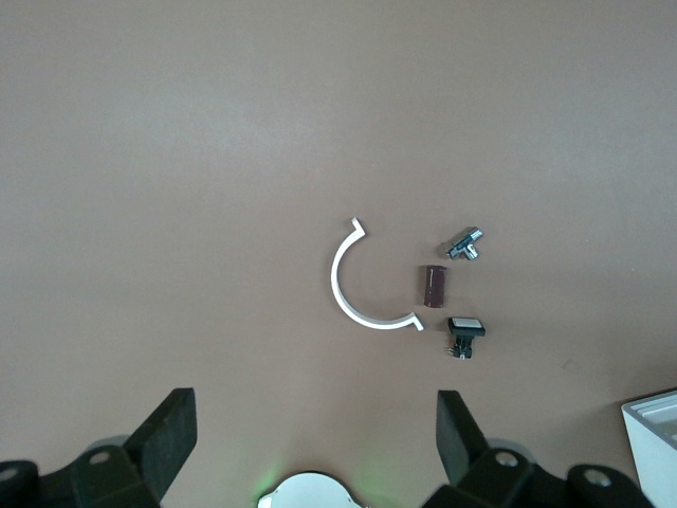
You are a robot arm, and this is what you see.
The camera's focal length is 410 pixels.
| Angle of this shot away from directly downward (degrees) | 10 deg |
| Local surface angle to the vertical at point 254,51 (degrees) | 90 deg |
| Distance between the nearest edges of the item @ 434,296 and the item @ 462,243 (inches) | 0.7 inches |
